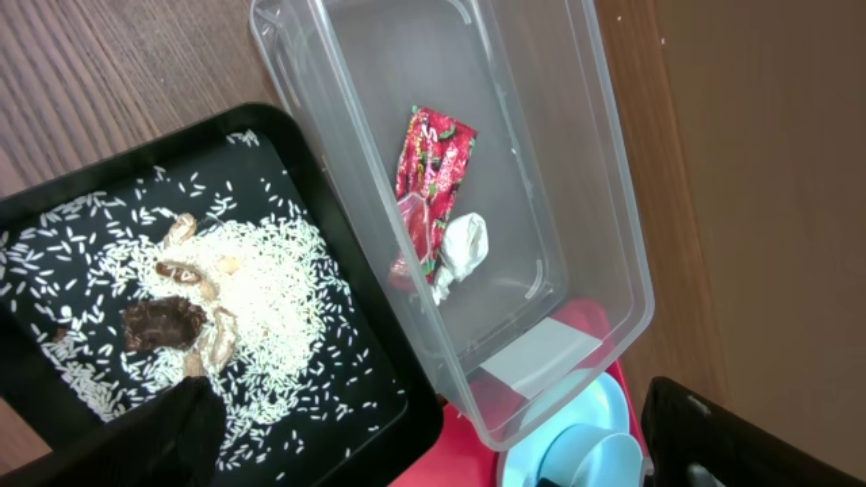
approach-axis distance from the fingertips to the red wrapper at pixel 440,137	264 mm
